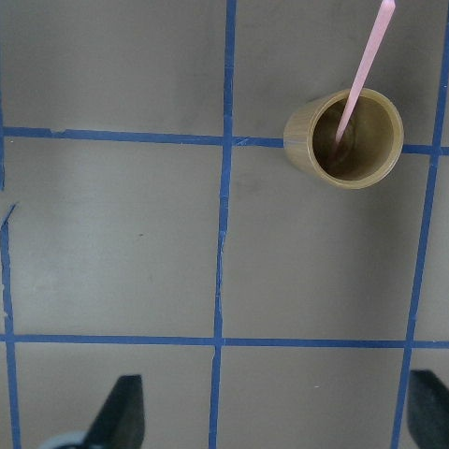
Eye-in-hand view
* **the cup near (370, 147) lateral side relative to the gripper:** Right
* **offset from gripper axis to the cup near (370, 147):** Right: 11.3 cm; up: 10.3 cm
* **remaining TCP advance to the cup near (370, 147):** 27.5 cm
